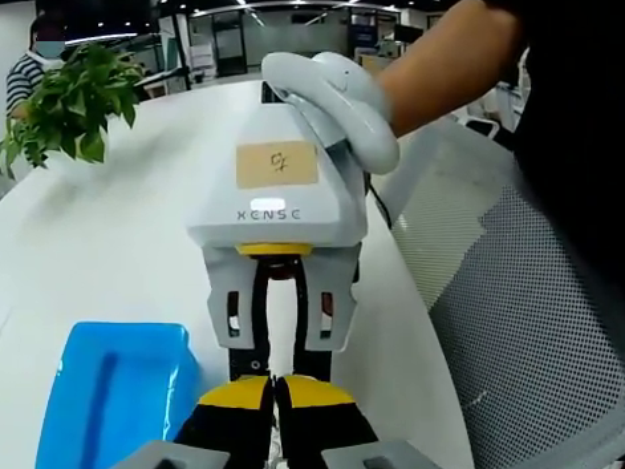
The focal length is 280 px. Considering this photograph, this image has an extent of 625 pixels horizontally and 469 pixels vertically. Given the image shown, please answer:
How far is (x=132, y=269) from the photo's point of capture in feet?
1.009

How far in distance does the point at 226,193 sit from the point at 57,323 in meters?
0.340

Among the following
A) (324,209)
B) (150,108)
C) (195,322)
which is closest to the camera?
(324,209)

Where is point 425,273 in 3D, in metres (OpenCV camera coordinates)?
(0.159, 0.051, 0.369)

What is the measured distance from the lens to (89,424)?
0.476ft

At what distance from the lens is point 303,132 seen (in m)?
0.088

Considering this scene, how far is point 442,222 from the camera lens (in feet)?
1.164

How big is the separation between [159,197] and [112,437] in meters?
0.401

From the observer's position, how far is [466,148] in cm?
31.0

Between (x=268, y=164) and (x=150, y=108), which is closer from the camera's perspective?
(x=268, y=164)

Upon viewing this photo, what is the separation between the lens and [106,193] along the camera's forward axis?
1.550 ft

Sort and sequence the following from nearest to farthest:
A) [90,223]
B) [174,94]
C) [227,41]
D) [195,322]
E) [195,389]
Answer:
[195,389], [195,322], [90,223], [174,94], [227,41]

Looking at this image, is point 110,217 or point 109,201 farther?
point 109,201

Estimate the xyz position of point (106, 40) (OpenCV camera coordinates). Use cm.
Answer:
(-347.0, -361.7, 308.2)

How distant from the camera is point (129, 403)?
0.175 meters

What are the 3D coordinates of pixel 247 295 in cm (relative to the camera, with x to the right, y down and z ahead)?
(-3.5, 3.4, 14.9)

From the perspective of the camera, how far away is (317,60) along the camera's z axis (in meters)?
0.085

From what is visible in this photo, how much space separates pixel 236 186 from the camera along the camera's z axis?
84 millimetres

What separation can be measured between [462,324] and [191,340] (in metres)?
0.293

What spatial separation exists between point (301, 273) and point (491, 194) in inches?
10.54

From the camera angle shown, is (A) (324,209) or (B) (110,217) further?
(B) (110,217)

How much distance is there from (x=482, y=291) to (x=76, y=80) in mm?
801

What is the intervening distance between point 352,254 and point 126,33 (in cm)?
583.6
